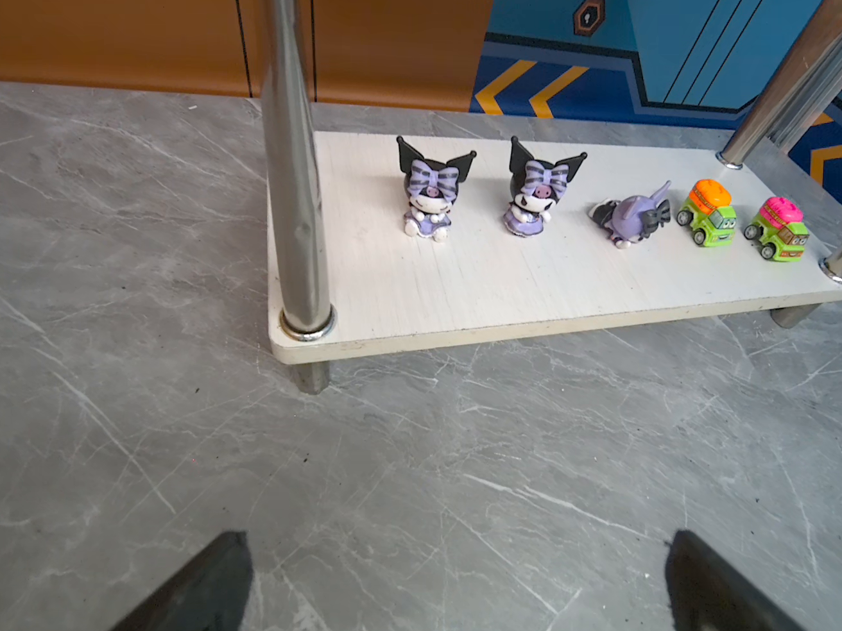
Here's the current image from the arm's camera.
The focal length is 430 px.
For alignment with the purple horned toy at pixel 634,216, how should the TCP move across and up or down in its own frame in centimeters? About 13.0 cm right and 0.1 cm up.
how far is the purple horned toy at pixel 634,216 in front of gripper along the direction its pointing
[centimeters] 25.4 cm ahead.
